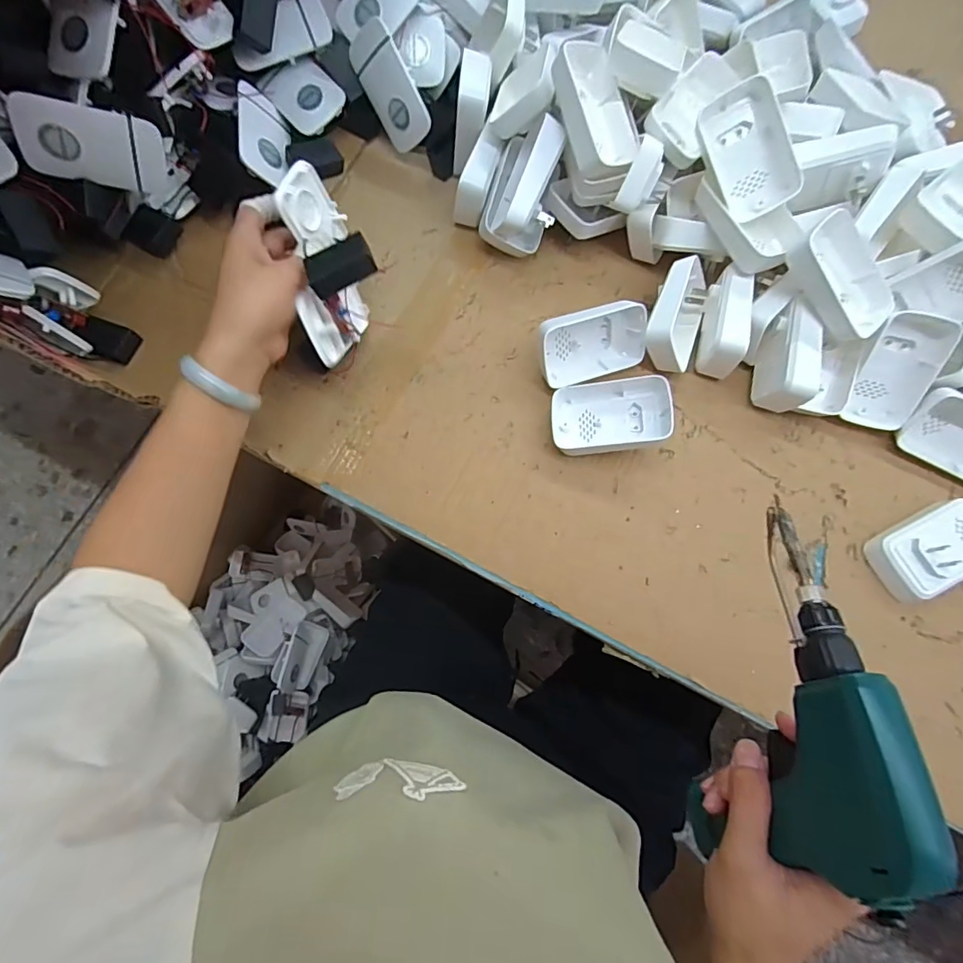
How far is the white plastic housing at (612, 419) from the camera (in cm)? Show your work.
Opposite edges: (550, 424), (673, 407)
Physical size: about 10.6 cm
Apparent size = sqrt((673 - 550)^2 + (424 - 407)^2) = 124 px
Focal length: about 500 px
Distance = focal length * physical size / apparent size = 500 * 10.6 / 124 = 42.7 cm
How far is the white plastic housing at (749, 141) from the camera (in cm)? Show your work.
Opposite edges: (728, 91), (768, 213)
Physical size: about 10.7 cm
Apparent size = sqrt((768 - 728)^2 + (213 - 91)^2) = 128 px
Distance = focal length * physical size / apparent size = 500 * 10.7 / 128 = 41.8 cm
